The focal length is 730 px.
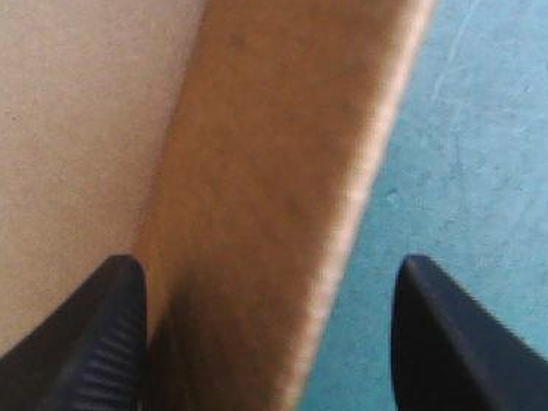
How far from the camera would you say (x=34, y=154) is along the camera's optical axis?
0.581 ft

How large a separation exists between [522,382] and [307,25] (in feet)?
0.17

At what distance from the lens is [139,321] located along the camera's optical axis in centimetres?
11.7

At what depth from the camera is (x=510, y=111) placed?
0.18m

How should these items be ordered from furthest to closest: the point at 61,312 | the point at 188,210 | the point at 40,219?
1. the point at 40,219
2. the point at 188,210
3. the point at 61,312

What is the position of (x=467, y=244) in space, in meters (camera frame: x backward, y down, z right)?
(-0.190, 0.010, 0.049)

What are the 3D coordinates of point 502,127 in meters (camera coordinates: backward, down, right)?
(-0.183, -0.019, 0.057)

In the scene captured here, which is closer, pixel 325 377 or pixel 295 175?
pixel 295 175

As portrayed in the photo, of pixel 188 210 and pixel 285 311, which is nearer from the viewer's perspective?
pixel 285 311

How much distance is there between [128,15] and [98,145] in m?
0.03

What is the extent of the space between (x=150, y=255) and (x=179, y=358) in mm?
45

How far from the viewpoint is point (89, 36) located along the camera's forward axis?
17.1 cm

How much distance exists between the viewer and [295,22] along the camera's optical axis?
0.335 ft

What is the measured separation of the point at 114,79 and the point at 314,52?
0.303 ft

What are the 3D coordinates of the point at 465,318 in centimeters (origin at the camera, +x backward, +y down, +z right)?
(-9.9, 1.5, 2.5)

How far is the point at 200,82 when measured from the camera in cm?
15.5

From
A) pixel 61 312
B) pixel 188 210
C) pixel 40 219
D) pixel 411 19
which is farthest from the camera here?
pixel 40 219

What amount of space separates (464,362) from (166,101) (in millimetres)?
108

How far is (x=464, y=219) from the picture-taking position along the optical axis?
0.617 ft

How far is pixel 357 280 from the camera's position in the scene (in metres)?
0.19

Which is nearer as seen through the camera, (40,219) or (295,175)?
(295,175)

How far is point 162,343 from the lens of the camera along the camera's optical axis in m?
0.14

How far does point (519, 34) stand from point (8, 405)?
0.478 feet
